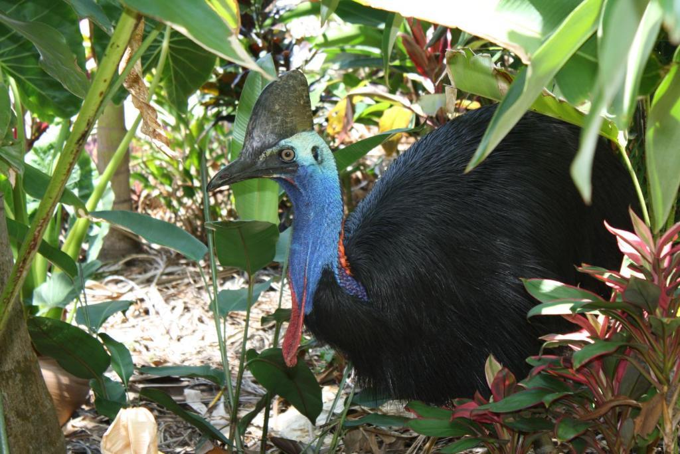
Prompt: How far from the camera would you say the terracotta pot is?
Response: 9.2 feet

Prompt: If I'm looking through this camera, how far away is the surface at (x=380, y=291)?
Response: 8.3 feet

Prompt: Depth of the surface at (x=445, y=188) from the viewer?
Response: 8.9 feet

